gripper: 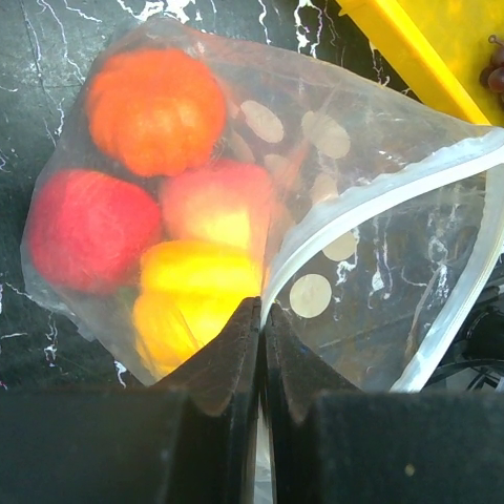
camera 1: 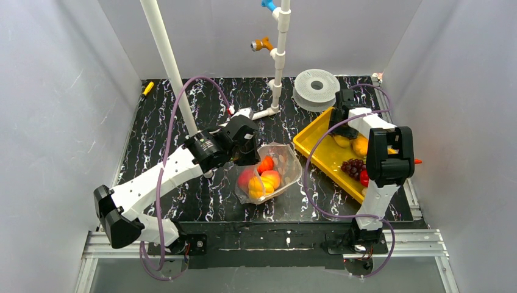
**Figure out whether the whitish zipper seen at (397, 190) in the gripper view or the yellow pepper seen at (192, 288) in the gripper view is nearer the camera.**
whitish zipper

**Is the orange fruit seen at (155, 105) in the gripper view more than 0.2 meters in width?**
nope

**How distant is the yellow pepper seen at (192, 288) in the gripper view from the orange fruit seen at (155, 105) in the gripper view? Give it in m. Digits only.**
0.106

